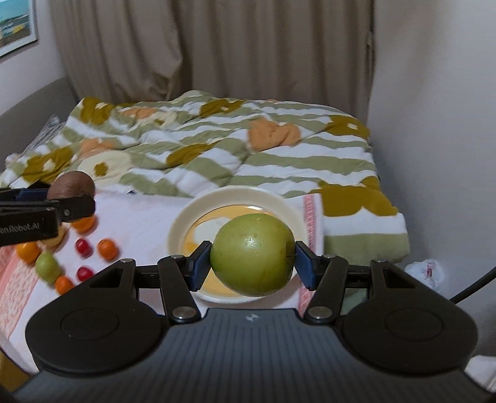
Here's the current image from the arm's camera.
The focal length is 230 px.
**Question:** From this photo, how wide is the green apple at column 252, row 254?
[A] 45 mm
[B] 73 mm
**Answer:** A

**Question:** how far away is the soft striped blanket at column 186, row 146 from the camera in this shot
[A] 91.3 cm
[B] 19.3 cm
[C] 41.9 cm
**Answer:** A

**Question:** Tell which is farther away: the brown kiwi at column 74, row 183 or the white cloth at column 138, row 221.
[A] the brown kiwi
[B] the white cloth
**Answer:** B

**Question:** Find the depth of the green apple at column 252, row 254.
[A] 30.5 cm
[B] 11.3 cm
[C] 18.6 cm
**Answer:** B

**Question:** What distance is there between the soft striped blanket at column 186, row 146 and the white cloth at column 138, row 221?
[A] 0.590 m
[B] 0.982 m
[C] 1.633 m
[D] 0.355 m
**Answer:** A

